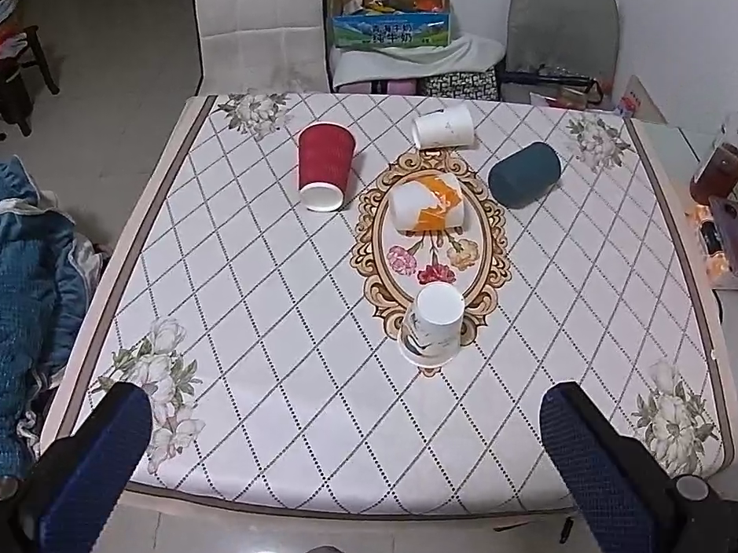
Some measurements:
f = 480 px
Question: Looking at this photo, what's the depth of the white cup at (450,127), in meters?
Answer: Approximately 0.732m.

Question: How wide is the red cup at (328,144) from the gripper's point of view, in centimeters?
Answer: My estimate is 7.4cm.

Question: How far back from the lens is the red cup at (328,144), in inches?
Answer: Around 26.5in.

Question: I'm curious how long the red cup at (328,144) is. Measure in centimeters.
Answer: It comes to about 13.1cm.

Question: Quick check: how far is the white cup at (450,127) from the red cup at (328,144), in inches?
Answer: Best guess: 8.0in.

